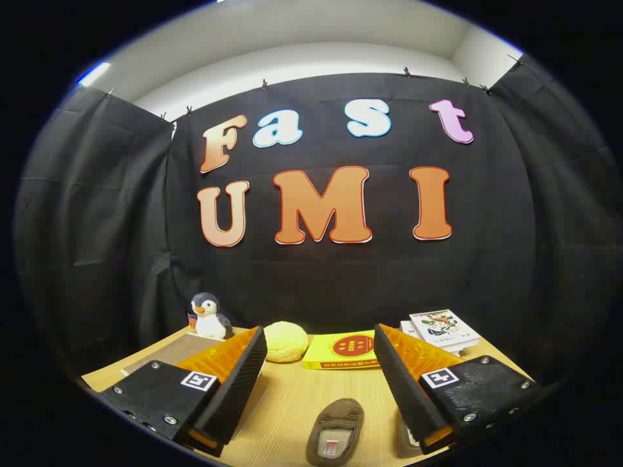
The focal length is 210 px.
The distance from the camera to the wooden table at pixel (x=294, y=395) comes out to 14.6 inches.
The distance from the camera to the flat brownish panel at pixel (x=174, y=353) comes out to 12.6 inches.
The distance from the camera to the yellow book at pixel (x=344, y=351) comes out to 20.1 inches.
